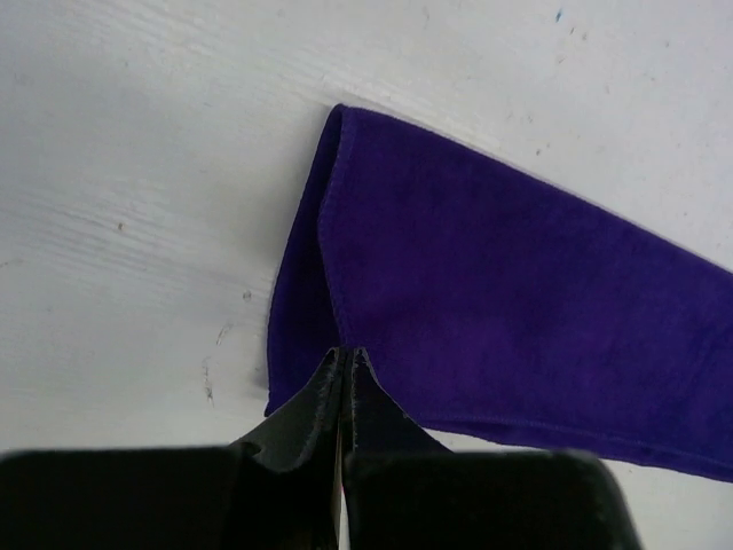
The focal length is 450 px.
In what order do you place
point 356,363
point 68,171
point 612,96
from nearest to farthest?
point 356,363 → point 68,171 → point 612,96

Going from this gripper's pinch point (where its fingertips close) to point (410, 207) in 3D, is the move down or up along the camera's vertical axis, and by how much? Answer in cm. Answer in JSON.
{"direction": "up", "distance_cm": 5.9}

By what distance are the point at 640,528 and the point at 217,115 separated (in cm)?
44.4

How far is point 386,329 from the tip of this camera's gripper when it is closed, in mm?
88

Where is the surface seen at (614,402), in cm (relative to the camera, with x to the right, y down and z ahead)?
(16.6, 8.6, 30.6)

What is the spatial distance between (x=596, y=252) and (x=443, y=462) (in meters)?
0.261

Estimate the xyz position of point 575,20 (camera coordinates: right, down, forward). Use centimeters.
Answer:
(9.8, -12.6, 21.5)

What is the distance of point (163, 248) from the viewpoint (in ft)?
0.643

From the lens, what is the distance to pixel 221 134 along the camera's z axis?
0.188 meters

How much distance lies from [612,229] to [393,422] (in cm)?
22.7

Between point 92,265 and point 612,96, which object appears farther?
point 612,96

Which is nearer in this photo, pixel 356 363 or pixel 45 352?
pixel 356 363

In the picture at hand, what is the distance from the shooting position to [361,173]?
0.204 metres

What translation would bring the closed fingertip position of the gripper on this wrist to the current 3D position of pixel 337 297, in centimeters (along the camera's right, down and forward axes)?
(-1.0, -1.5, 7.1)

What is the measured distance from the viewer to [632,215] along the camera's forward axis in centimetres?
26.3

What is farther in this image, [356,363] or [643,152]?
[643,152]

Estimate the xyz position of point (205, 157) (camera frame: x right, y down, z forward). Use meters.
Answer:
(-0.072, -0.051, 0.189)

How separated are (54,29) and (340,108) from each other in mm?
109

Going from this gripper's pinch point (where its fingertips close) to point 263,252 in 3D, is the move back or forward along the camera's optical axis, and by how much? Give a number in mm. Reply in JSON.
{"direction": "forward", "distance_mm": 61}

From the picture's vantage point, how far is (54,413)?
0.206 meters

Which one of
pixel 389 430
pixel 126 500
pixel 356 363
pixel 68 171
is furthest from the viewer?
pixel 68 171

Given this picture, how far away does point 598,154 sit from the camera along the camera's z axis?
0.797 feet

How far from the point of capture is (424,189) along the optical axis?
0.711 feet

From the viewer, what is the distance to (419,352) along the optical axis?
0.806ft

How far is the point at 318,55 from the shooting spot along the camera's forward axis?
0.618ft

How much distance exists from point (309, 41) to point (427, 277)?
123mm

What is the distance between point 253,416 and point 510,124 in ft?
0.658
